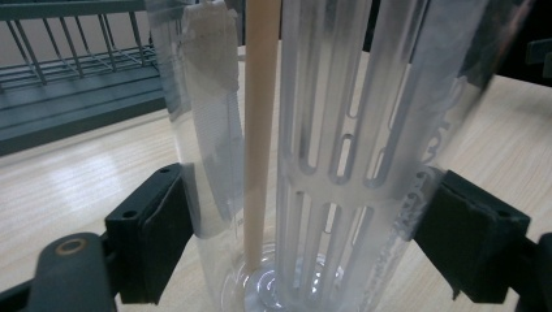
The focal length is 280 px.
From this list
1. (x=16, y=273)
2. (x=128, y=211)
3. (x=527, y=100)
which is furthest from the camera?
(x=527, y=100)

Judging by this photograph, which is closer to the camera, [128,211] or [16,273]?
[128,211]

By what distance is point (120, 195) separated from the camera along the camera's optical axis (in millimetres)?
193

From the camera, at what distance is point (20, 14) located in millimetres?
196

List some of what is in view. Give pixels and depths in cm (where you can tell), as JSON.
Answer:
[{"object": "white slotted insert", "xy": [339, 161]}, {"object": "basket", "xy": [67, 85], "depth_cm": 27.6}, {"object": "tumbler", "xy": [431, 78]}, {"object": "beige straw", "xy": [261, 130]}]

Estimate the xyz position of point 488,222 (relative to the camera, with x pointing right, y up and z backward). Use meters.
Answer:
(0.049, -0.015, -0.064)

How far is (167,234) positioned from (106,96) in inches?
10.03

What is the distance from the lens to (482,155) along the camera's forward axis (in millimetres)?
255

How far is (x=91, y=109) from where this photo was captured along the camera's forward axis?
260 mm

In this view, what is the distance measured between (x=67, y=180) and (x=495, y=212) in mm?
245

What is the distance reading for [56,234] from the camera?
6.46 inches

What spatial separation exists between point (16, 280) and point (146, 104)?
7.38 inches

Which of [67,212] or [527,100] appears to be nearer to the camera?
[67,212]

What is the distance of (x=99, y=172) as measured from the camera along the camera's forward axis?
0.694ft

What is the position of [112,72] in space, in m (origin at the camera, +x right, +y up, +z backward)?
(-0.175, 0.090, -0.301)

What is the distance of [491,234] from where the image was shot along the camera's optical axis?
64mm

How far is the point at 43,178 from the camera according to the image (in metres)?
0.204

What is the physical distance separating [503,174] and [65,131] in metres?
0.374
